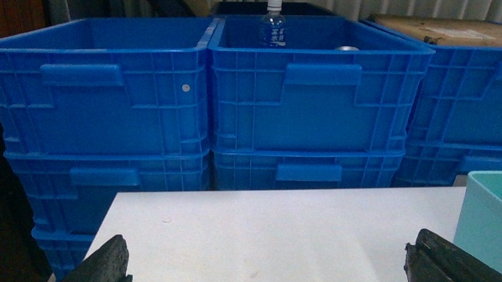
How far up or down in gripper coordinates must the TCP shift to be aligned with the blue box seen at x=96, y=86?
down by 63 mm

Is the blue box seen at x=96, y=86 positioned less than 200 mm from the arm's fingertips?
no

